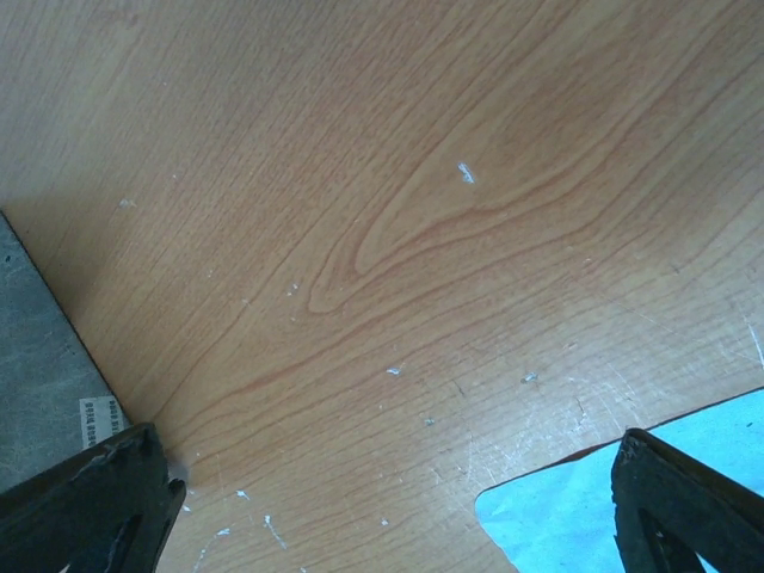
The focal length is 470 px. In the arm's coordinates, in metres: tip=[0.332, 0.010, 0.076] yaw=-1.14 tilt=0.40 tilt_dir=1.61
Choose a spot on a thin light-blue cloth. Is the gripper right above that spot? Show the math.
Thin light-blue cloth: at (550, 516)
Spot straight below the gripper: (464, 320)
Offset right in the picture ≈ 0.034 m
Offset up in the picture ≈ -0.073 m
Picture right, in the arm's axes = (cos(yaw), sin(yaw)) = (cos(-1.14), sin(-1.14)) = (0.418, -0.909)
Picture up, in the arm's axes = (-sin(yaw), cos(yaw)) = (0.909, 0.418)
Move = offset right × picture right + offset up × picture up = 0.034 × (0.418, -0.909) + (-0.073) × (0.909, 0.418) = (-0.052, -0.061) m
Target = tip + move = (0.332, 0.010) + (-0.052, -0.061) = (0.280, -0.051) m
Length of the move = √((-0.052)² + (-0.061)²) = 0.080 m
Lined up (within 0.02 m)? 0.080 ≥ 0.02, so no
